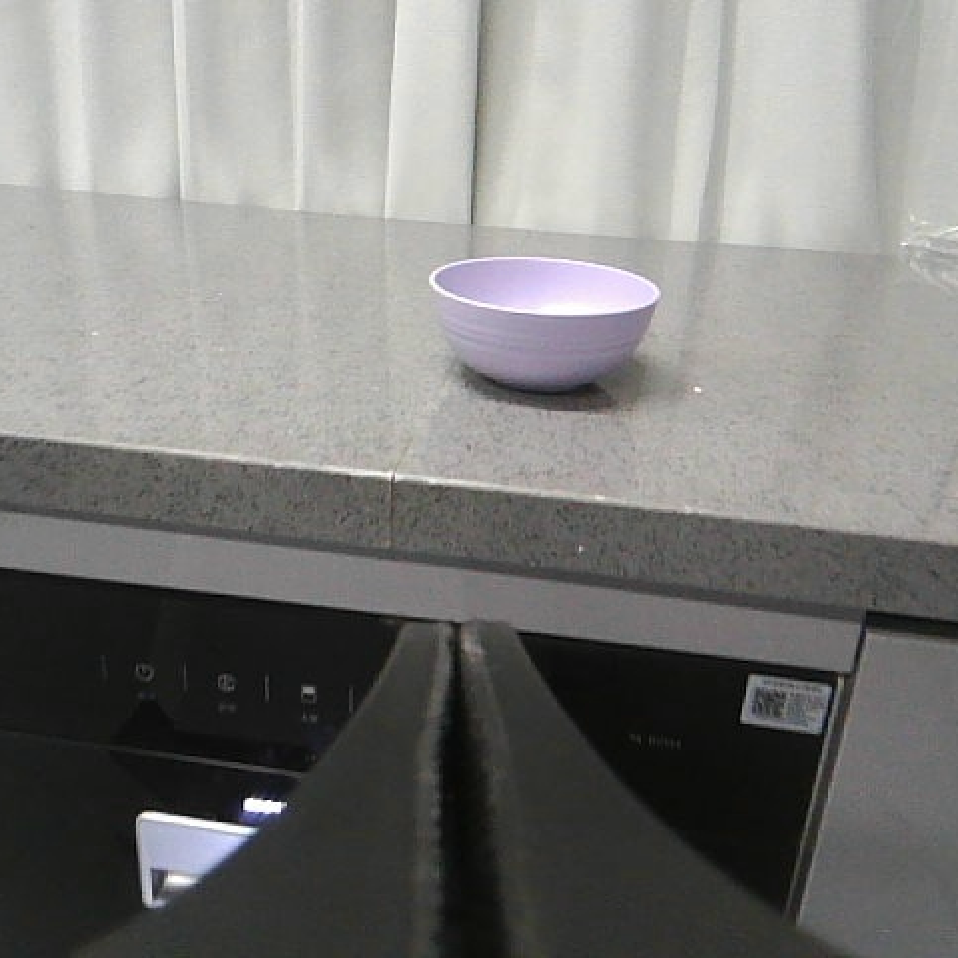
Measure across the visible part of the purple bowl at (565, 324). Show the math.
Physical span ≈ 11.5 cm
Endpoints: (442, 324), (647, 324)
Span in pixels = 647 − 442 = 205 px
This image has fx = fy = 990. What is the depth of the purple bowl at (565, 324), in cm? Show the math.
Distance from the camera = focal length × physical span ÷ span in pixels = 990 × 11.5 ÷ 205 = 55.5 cm
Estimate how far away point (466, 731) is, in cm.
9.4
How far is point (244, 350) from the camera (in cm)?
62.7
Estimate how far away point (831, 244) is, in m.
0.994
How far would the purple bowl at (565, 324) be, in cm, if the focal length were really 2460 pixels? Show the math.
Distance from the camera = focal length × physical span ÷ span in pixels = 2460 × 11.5 ÷ 205 = 138.0 cm
